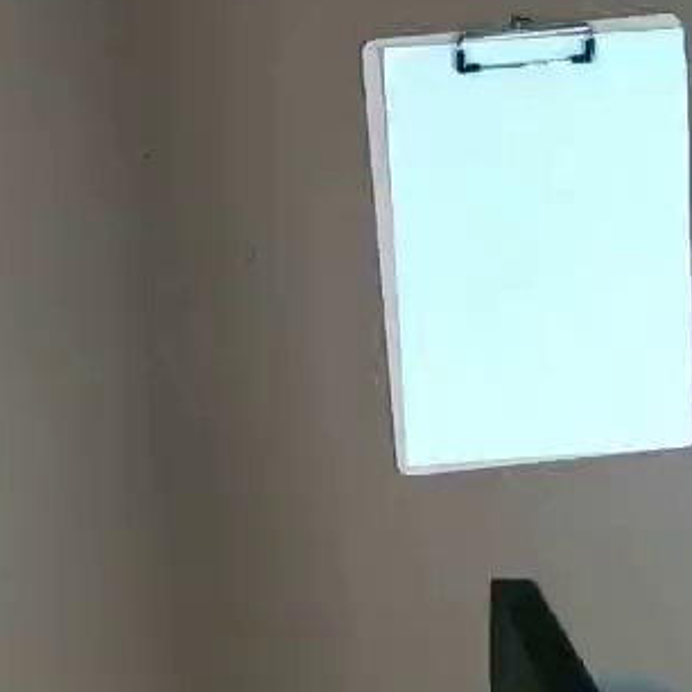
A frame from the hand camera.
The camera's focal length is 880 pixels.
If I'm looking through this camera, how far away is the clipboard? 0.602 meters
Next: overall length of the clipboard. 0.313 meters
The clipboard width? 0.217 meters
